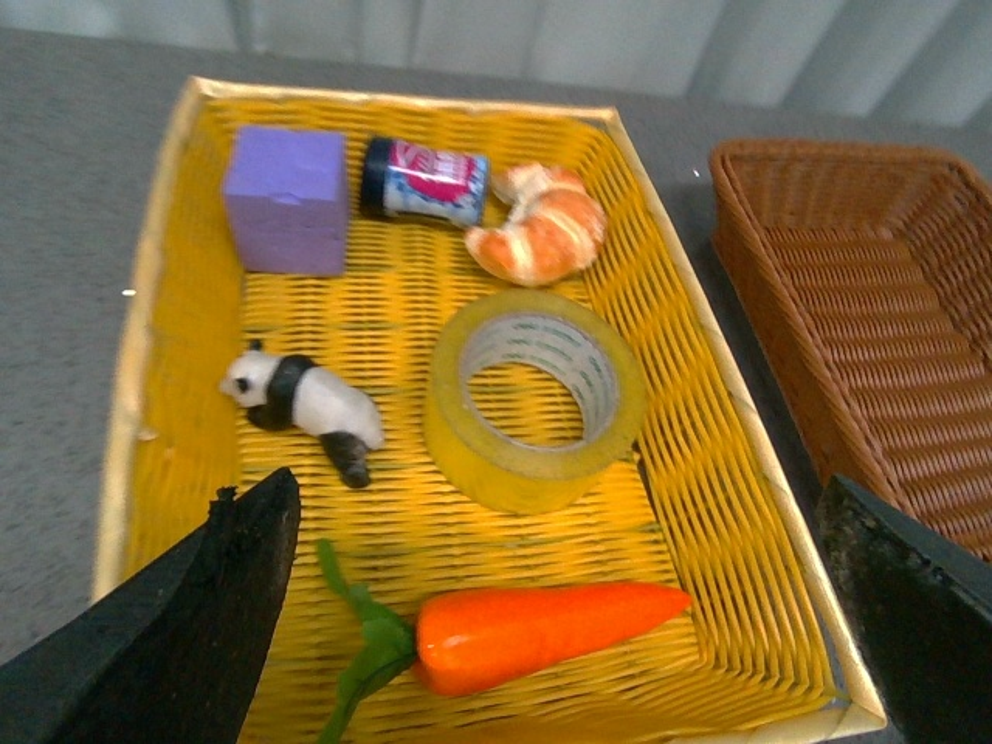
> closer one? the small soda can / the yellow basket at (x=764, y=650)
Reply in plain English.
The yellow basket, it seems.
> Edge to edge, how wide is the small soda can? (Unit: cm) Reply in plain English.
Looks like 4.0 centimeters.
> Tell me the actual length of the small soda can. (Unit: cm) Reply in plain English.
My estimate is 7.6 centimeters.
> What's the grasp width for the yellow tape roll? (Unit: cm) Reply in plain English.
It measures about 10.3 centimeters.
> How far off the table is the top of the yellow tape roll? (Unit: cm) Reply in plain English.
Its top is 5.8 centimeters up.
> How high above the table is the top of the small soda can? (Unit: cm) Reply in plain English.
It reaches 5.5 centimeters.
